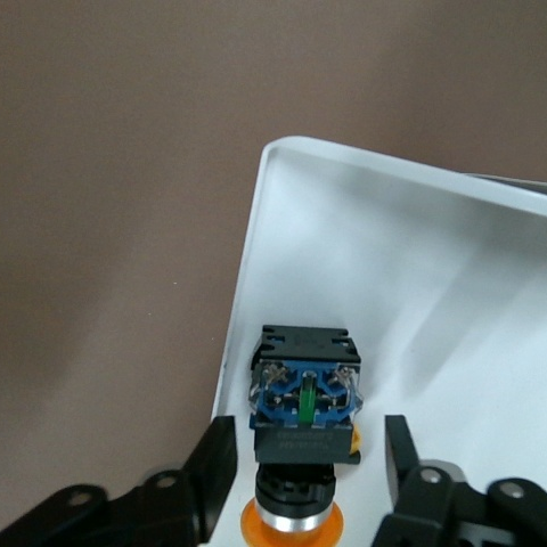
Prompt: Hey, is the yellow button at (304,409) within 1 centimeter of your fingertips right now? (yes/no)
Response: no

